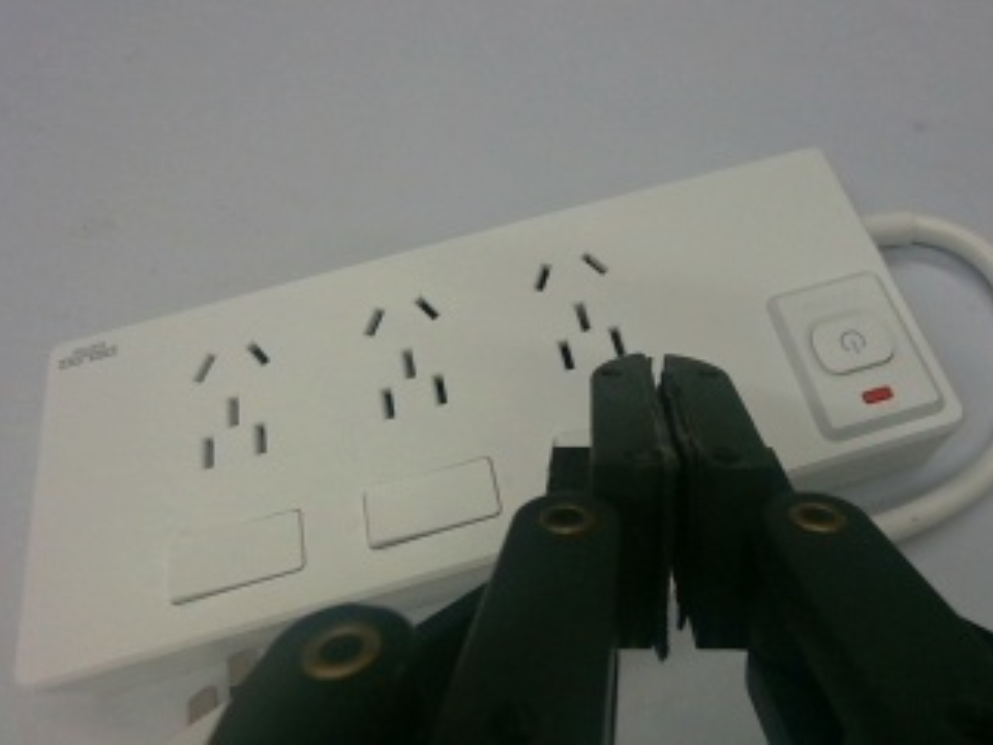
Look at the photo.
### How long is the power button at x=854, y=336 from one end to the other?
1.8 centimeters

### Report the point-to-point distance between the power button at x=854, y=336 and the power strip at x=302, y=433.
A) 5.5 centimeters
B) 13.1 centimeters
C) 8.5 centimeters
B

### Not the length, the width: how wide is the power button at x=854, y=336?
1.2 centimeters

